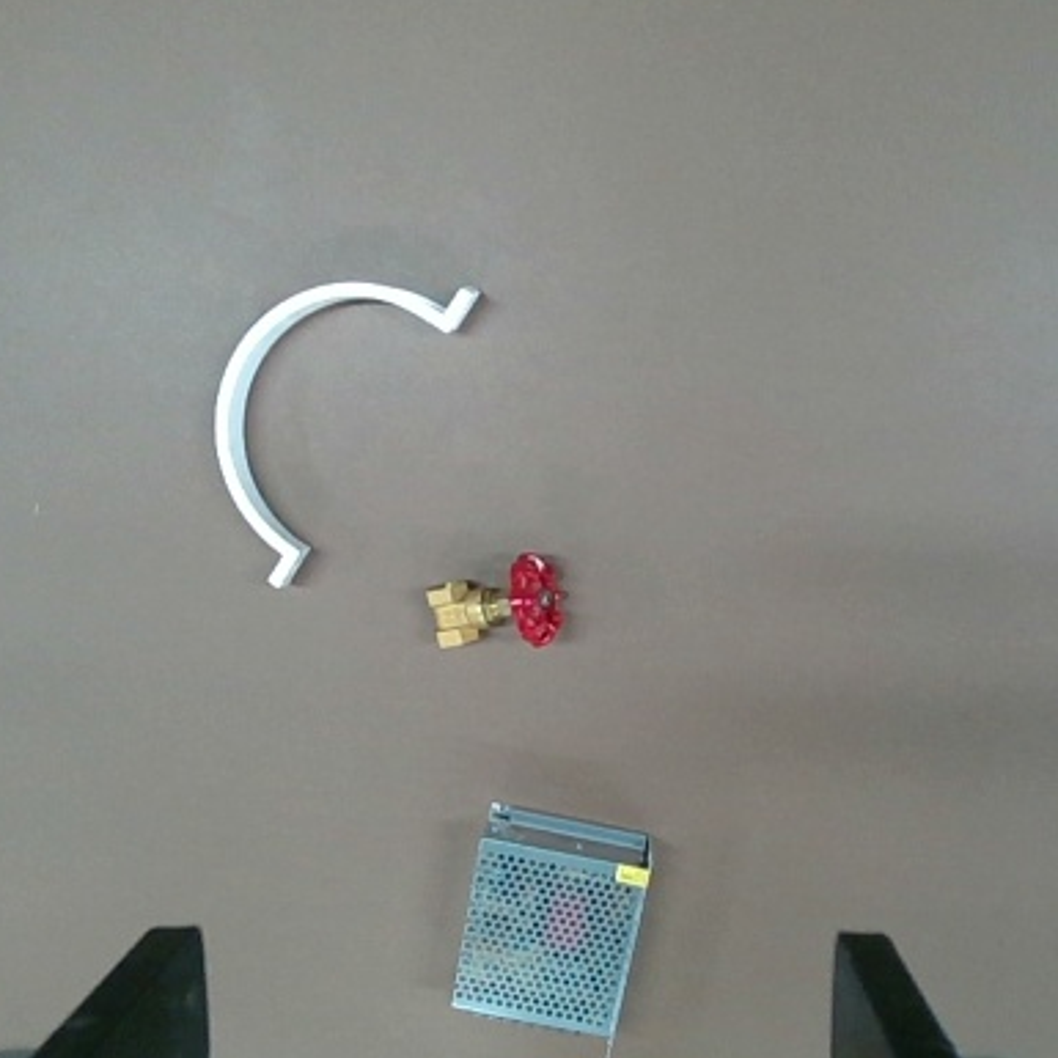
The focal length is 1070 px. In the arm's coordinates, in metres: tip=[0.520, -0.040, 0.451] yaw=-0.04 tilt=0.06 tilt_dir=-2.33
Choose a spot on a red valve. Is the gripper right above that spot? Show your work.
Red valve: pixel (537, 603)
Where the gripper would land: (600, 591)
Error right in the picture ≈ -0.033 m
Error up in the picture ≈ 0.000 m
Picture right, in the arm's axes = (cos(yaw), sin(yaw)) = (cos(-0.04), sin(-0.04)) = (0.999, -0.040)
Picture up, in the arm's axes = (-sin(yaw), cos(yaw)) = (0.040, 0.999)
Move = error right × picture right + error up × picture up = -0.033 × (0.999, -0.040) + 0.000 × (0.040, 0.999) = (-0.033, 0.001) m
Goal = tip + move = (0.520, -0.040) + (-0.033, 0.001) = (0.487, -0.039) m
Distance to move = √((-0.033)² + 0.001²) = 0.033 m
Lined up (within 0.02 m)? 0.033 ≥ 0.02, so no
